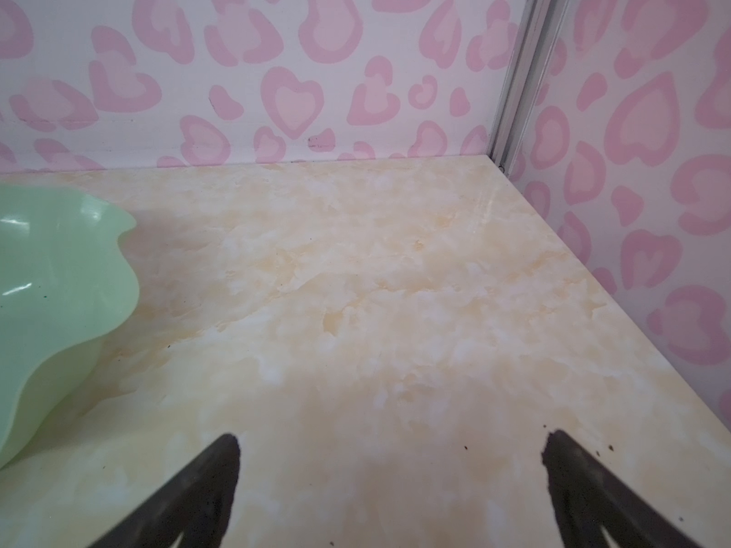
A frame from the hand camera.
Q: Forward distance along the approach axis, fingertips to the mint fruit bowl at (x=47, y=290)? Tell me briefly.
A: About 12.9 centimetres, forward only.
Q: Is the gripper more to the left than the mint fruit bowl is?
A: No
